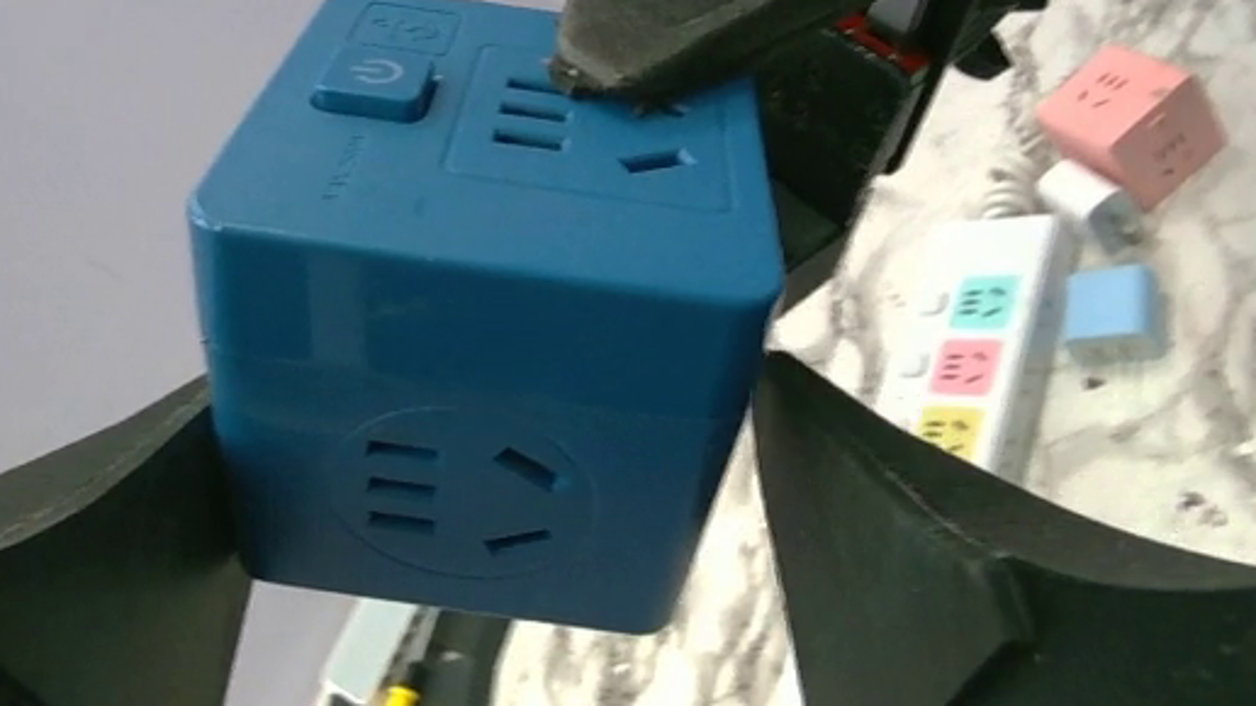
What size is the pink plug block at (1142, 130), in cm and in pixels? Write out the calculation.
Actual size ≈ 8.2 cm
Endpoints: (1085, 67), (1186, 179)
Apparent size = √((1186 − 1085)² + (179 − 67)²) = 151 px
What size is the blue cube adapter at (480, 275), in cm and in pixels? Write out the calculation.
Actual size ≈ 8.0 cm
Endpoints: (432, 606), (520, 8)
Apparent size = √((520 − 432)² + (606 − 8)²) = 604 px
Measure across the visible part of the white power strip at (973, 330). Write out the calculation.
Actual size ≈ 7.9 cm
Endpoints: (908, 312), (1051, 352)
Apparent size = √((1051 − 908)² + (352 − 312)²) = 148 px
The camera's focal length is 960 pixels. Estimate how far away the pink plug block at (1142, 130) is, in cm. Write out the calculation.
Distance = focal length × actual size / apparent size = 960 × 8.2 / 151 = 52.1 cm
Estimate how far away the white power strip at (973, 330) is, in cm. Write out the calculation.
Distance = focal length × actual size / apparent size = 960 × 7.9 / 148 = 51.2 cm
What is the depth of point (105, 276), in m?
0.718
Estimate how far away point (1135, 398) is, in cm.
47.5
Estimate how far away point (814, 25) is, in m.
0.133
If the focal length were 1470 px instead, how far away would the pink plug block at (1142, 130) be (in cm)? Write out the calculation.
Distance = focal length × actual size / apparent size = 1470 × 8.2 / 151 = 79.8 cm
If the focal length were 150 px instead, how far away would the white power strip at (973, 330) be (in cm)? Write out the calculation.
Distance = focal length × actual size / apparent size = 150 × 7.9 / 148 = 8.0 cm
